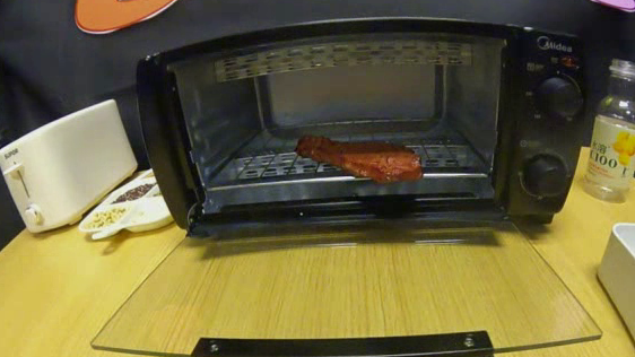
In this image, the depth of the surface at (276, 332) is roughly 194 mm.
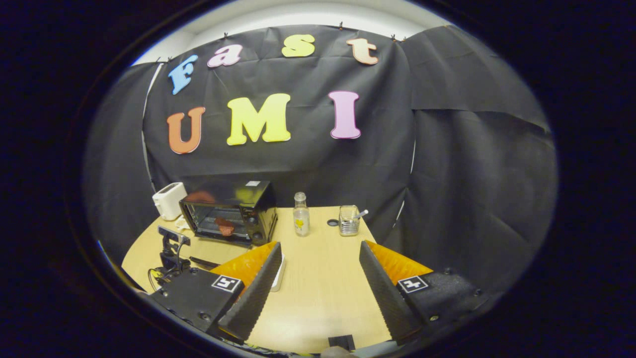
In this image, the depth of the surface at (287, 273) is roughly 399 mm.
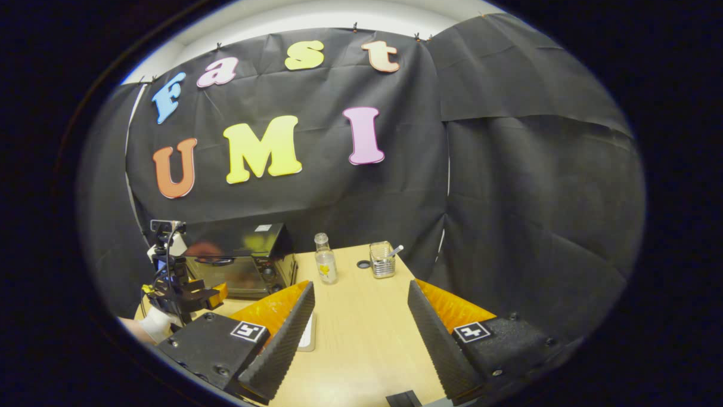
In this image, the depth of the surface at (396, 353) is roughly 281 mm.
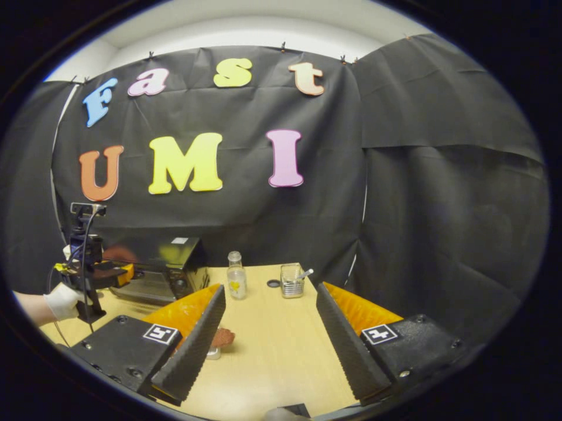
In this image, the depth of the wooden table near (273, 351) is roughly 331 mm.
